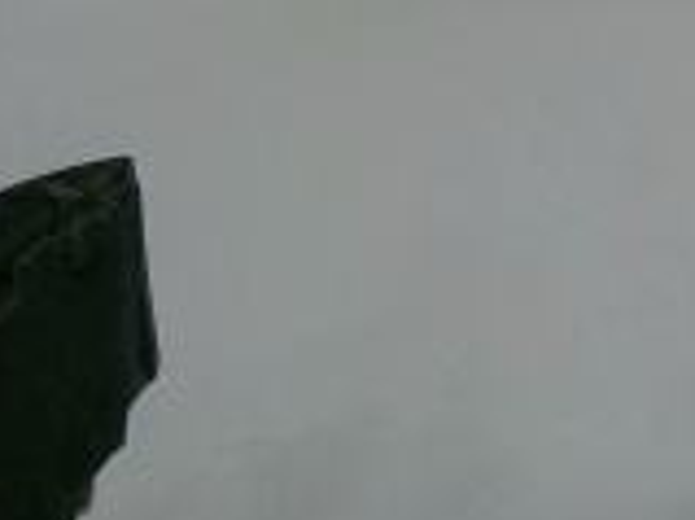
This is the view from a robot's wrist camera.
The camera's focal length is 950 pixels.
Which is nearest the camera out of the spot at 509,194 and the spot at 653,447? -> spot at 653,447
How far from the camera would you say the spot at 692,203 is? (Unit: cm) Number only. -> 22.9
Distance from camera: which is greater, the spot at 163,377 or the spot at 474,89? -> spot at 474,89
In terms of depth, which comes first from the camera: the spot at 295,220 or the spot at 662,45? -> spot at 295,220
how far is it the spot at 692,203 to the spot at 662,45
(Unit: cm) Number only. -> 7.2
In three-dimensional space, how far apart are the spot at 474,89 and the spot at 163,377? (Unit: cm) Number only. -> 12.0
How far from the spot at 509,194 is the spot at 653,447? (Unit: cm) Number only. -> 7.9
